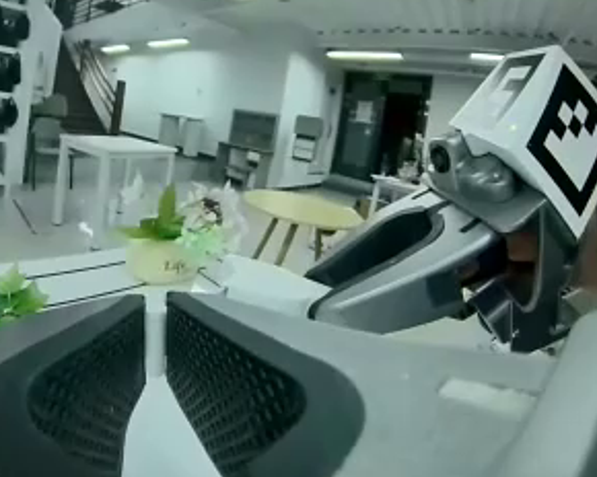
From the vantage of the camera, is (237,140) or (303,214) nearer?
(303,214)

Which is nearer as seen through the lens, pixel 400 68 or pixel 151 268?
pixel 151 268

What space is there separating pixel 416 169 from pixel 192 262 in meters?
3.797

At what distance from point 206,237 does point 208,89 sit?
17.559ft

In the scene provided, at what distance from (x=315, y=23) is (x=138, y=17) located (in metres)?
3.005

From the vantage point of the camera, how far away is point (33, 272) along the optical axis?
1.217 ft

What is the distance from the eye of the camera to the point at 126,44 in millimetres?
4219

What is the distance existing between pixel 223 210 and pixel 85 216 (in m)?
2.545

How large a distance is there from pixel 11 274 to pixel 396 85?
665.6cm

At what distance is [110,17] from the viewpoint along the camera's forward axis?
11.704ft

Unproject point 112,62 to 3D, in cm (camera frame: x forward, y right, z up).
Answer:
(482.3, -359.3, 353.5)

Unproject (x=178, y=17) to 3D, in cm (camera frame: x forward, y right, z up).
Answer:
(398.8, -171.0, 360.3)

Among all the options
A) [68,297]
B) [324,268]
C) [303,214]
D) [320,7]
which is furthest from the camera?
[320,7]

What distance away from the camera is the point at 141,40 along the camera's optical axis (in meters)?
4.360

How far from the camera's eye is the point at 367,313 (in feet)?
0.596

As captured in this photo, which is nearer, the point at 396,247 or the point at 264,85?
the point at 396,247

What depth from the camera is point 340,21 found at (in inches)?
167.61

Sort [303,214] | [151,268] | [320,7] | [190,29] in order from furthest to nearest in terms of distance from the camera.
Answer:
[190,29]
[320,7]
[303,214]
[151,268]

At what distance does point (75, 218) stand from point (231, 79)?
377.4 centimetres

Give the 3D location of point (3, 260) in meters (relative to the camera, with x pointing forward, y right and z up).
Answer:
(1.385, -1.732, -0.278)

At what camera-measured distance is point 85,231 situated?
2.149m

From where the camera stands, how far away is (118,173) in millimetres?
3683

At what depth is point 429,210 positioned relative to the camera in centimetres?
21.8
